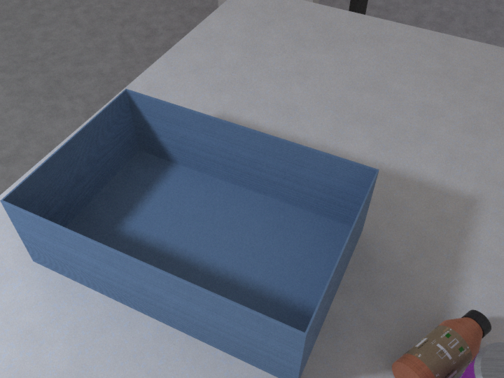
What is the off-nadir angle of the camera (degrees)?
43
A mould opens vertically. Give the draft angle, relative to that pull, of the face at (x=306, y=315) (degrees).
90
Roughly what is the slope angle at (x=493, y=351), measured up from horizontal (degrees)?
1
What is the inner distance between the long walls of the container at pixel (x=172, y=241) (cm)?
23.6
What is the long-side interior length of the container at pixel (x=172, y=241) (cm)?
36.8
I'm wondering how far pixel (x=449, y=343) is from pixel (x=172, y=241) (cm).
36.0
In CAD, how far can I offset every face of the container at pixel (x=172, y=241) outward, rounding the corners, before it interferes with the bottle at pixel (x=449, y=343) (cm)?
8.5
